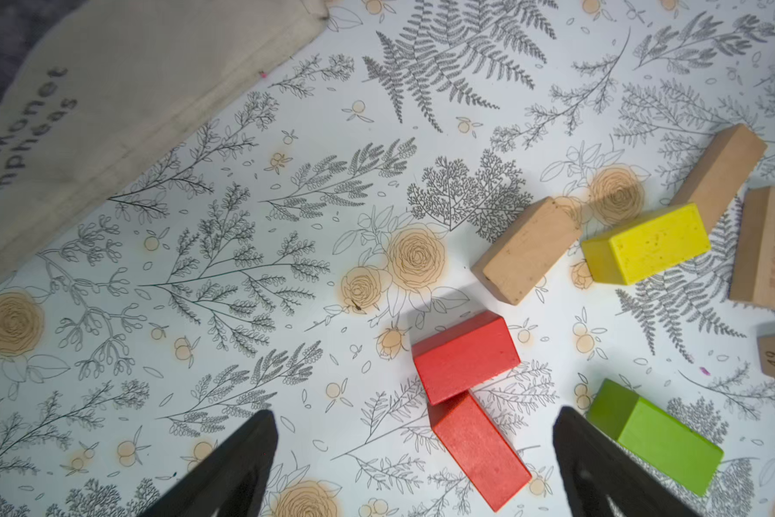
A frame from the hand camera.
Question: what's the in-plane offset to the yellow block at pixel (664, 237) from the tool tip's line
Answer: 0.154 m right / 0.018 m up

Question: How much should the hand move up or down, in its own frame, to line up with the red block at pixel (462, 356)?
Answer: 0.038 m down

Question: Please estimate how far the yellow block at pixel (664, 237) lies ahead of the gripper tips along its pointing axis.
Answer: about 0.101 m

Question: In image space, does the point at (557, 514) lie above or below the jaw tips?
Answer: below

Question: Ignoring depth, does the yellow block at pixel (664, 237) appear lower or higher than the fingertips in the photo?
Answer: higher

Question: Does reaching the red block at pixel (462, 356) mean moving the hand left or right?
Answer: right

